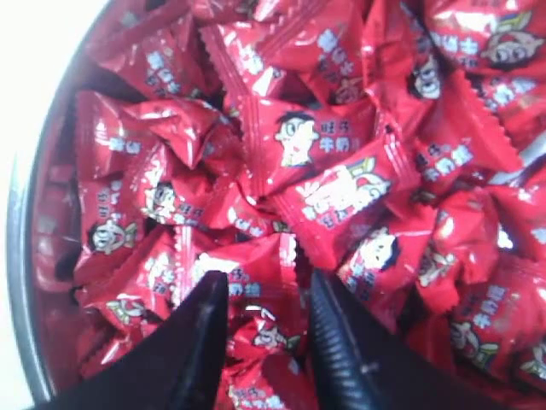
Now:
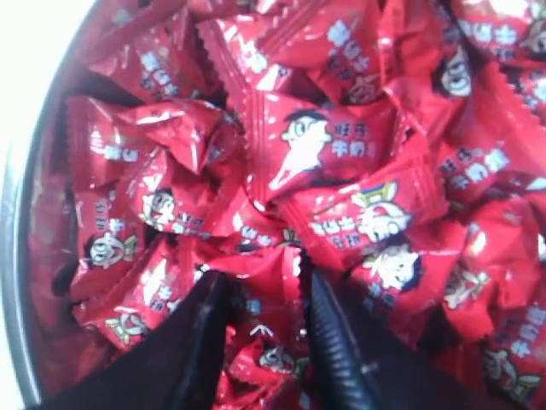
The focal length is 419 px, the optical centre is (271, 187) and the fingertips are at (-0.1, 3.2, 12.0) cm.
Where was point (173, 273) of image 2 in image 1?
[175, 259]
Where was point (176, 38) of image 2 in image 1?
[180, 40]
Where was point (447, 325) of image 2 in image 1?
[419, 299]
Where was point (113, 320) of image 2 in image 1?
[114, 303]
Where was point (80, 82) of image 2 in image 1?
[89, 77]
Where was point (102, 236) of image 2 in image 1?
[105, 223]
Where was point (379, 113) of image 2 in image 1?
[361, 111]
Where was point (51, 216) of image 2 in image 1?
[55, 205]
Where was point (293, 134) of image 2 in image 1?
[285, 134]
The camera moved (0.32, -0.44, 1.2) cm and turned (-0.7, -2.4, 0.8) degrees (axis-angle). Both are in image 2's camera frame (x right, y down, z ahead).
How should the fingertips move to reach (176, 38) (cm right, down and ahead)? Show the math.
In image 1: (180, 40)
Lens distortion: small
Corrected for the turn = (180, 40) rotated by (0.7, 2.4, -0.8) degrees = (196, 37)
Disparity in x = 196 - 176 = 20 px
Pixels from centre = 196 - 271 = -75 px
Depth = (focal length * move right - pixels from centre * move ahead) / disparity = (419 * 0.32 - (-75) * 1.2) / 20 = (134.08 - (-90)) / 20 = 224.08 / 20 = 11.2 cm
Right of the camera = (x - centre x) * depth / focal length = (176 - 271) * 11.2 / 419 = -2.5 cm
Down from the camera = (y - centre y) * depth / focal length = (38 - 187) * 11.2 / 419 = -4.0 cm
From the fingertips = (right, down, depth) - fingertips = (-2.5, -4.0, 11.2) - (-0.1, 3.2, 12.0) = (-2.4, -7.2, -0.8) cm
If I closed now, would that point be between the fingertips? no
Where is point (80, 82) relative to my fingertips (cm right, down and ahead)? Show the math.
In image 1: (89, 77)
Lens distortion: small
Corrected for the turn = (89, 77) rotated by (0.7, 2.4, -0.8) degrees = (107, 76)
Disparity in x = 107 - 80 = 27 px
Pixels from centre = 107 - 271 = -164 px
Depth = (focal length * move right - pixels from centre * move ahead) / disparity = (419 * 0.32 - (-164) * 1.2) / 27 = (134.08 - (-196.8)) / 27 = 330.88 / 27 = 12.3 cm
Right of the camera = (x - centre x) * depth / focal length = (80 - 271) * 12.3 / 419 = -5.6 cm
Down from the camera = (y - centre y) * depth / focal length = (82 - 187) * 12.3 / 419 = -3.1 cm
From the fingertips = (right, down, depth) - fingertips = (-5.6, -3.1, 12.3) - (-0.1, 3.2, 12.0) = (-5.5, -6.3, 0.3) cm
If I closed now, would that point be between the fingertips? no
